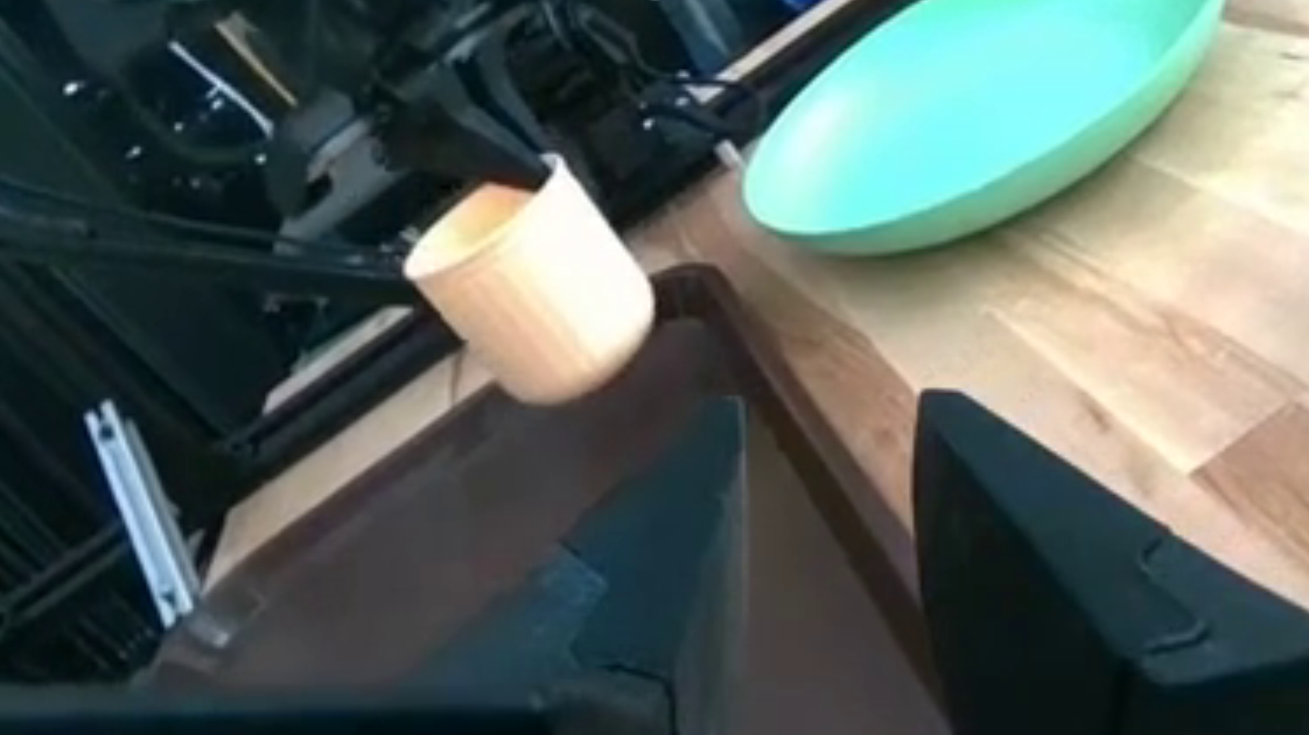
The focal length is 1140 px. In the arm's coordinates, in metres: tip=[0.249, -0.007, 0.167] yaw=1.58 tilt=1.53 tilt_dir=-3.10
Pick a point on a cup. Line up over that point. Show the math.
Cup: pixel (526, 274)
Where the gripper would land: below the picture
Offset right in the picture ≈ -0.157 m
Offset up in the picture ≈ 0.341 m
Picture right, in the arm's axes = (cos(yaw), sin(yaw)) = (cos(1.58), sin(1.58)) = (-0.009, 1.000)
Picture up, in the arm's axes = (-sin(yaw), cos(yaw)) = (-1.000, -0.009)
Move = offset right × picture right + offset up × picture up = -0.157 × (-0.009, 1.000) + 0.341 × (-1.000, -0.009) = (-0.340, -0.160) m
Goal = tip + move = (0.249, -0.007) + (-0.340, -0.160) = (-0.091, -0.167) m
Distance to move = √((-0.340)² + (-0.160)²) = 0.376 m
Lined up already (within 0.02 m)? 0.376 ≥ 0.02, so no
